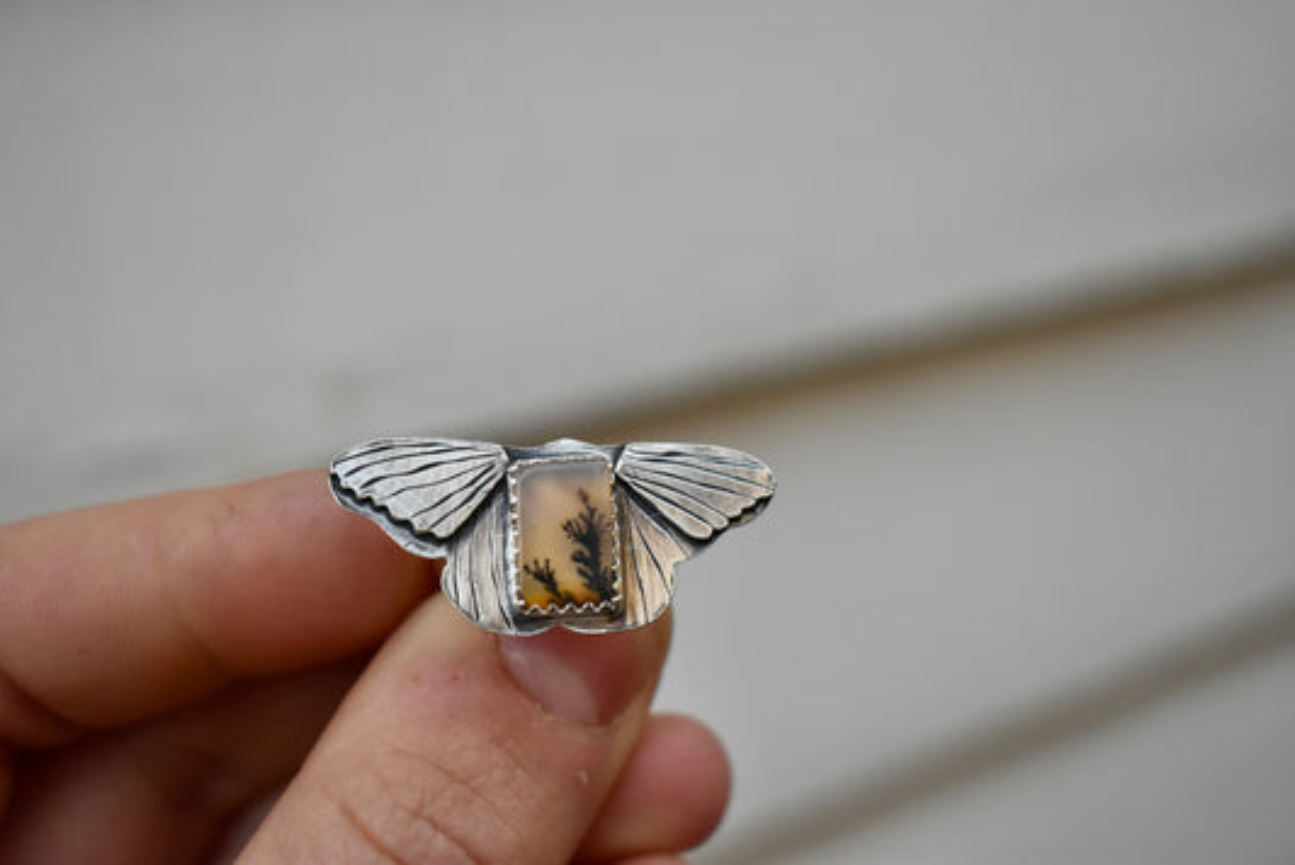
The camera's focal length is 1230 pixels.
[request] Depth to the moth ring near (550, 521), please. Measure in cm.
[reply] 9.6 cm.
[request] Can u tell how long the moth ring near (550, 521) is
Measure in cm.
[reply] 3.3 cm.
